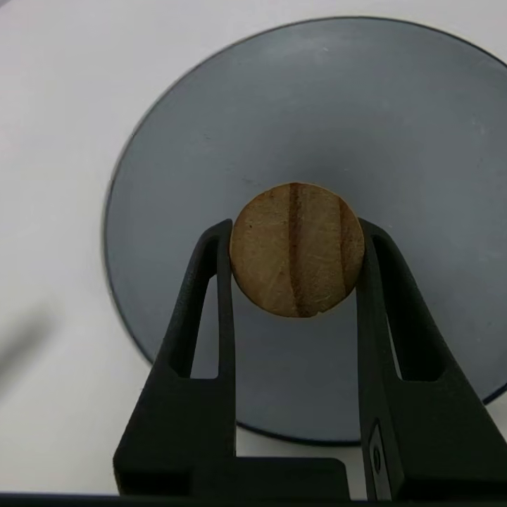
Query: If the camera had to dodge the plate @ (465,162), which way should it dodge, right or left?
Result: left
Query: If the robot kept only the left half of the image, would the part of the plate @ (465,162) still be visible?
Result: no
